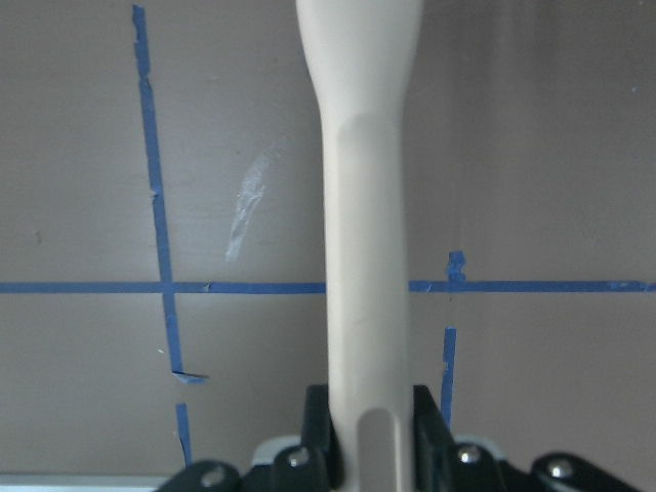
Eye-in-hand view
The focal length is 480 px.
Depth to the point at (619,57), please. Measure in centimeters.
34.9 centimeters

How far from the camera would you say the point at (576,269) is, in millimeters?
393 millimeters

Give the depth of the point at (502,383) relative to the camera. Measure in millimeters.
422 millimeters

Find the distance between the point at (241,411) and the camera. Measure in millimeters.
431 millimeters

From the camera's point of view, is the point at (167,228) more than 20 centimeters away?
Yes

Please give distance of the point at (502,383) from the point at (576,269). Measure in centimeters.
11.8 centimeters

